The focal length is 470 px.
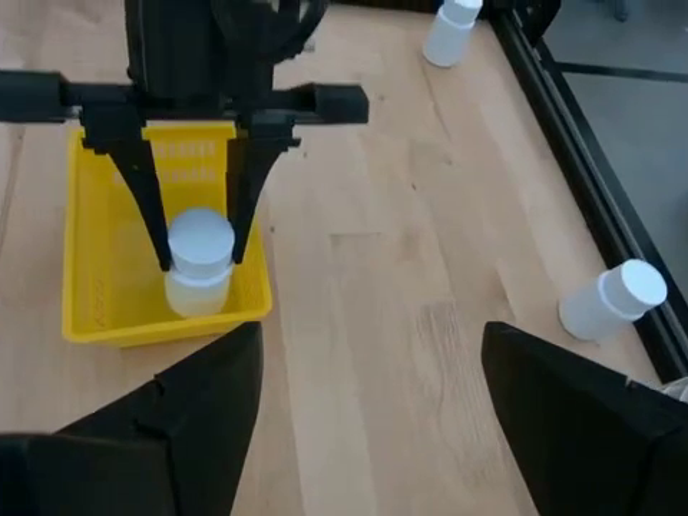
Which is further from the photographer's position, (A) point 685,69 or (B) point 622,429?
(A) point 685,69

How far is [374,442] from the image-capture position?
1.003ft

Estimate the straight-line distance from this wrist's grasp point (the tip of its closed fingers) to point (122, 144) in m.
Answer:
0.161

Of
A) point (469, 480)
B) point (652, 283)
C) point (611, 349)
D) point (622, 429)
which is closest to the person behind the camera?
point (622, 429)

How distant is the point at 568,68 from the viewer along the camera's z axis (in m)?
2.138

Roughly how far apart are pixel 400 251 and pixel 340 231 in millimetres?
52

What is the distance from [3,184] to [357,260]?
0.885ft

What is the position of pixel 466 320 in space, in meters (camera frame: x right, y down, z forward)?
(0.095, 0.049, 0.367)

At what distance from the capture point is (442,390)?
0.335 meters

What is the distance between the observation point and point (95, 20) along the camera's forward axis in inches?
16.91

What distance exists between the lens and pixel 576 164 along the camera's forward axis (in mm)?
462

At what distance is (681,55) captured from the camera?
2.423 meters

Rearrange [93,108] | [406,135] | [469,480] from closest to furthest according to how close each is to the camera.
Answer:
[93,108], [469,480], [406,135]

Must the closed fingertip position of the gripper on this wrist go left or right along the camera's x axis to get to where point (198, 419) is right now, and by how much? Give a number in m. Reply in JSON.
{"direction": "left", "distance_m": 0.028}

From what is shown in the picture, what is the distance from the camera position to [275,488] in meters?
0.278

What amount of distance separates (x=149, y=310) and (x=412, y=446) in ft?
0.654

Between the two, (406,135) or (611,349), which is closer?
(611,349)

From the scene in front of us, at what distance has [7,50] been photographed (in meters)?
0.388

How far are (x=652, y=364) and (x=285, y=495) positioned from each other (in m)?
0.314

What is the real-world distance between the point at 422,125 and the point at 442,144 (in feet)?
0.092

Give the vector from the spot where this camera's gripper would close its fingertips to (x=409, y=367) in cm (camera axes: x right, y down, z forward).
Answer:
(4.1, 6.0, 22.8)

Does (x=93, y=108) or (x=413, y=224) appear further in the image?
(x=413, y=224)

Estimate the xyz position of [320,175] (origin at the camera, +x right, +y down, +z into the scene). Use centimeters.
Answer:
(-2.1, -7.1, 40.3)

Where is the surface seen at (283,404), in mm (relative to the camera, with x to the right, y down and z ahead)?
(-40, 96, 303)

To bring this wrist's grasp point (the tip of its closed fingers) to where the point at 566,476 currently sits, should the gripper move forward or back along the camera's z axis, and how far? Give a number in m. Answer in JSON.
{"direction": "back", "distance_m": 0.034}

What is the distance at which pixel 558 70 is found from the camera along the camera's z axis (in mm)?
2107

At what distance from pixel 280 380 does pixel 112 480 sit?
27.1 centimetres
